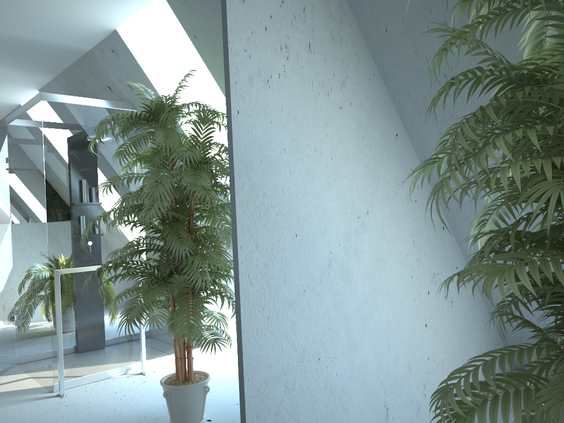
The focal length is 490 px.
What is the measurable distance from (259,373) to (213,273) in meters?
0.42

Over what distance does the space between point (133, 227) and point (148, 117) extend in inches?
13.9

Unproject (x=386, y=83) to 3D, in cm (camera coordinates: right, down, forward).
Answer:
(50, -62, 235)

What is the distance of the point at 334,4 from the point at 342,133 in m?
0.56

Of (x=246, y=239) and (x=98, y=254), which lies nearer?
(x=98, y=254)

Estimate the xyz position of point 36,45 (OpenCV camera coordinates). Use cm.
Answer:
(-67, -45, 134)

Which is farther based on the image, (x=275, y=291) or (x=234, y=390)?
(x=275, y=291)

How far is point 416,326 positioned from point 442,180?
142 cm

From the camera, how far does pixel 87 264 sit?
1.41 metres

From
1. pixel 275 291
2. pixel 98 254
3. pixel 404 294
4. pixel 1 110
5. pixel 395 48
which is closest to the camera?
pixel 1 110

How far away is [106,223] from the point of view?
57.1 inches

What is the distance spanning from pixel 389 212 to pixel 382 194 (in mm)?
99

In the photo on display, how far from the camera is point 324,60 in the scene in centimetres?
208

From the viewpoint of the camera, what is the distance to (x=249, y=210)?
179cm

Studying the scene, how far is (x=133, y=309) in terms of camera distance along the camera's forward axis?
4.91 ft

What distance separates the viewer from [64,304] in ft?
4.47

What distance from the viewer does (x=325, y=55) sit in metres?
2.09

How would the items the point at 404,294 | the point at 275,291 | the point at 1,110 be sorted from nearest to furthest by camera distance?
the point at 1,110 → the point at 275,291 → the point at 404,294

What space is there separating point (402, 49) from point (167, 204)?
130 centimetres

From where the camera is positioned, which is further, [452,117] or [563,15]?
[452,117]

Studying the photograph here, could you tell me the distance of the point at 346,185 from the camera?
215cm

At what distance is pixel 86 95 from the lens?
1.43m

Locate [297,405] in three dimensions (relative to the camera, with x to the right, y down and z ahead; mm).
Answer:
(61, 757, 1905)
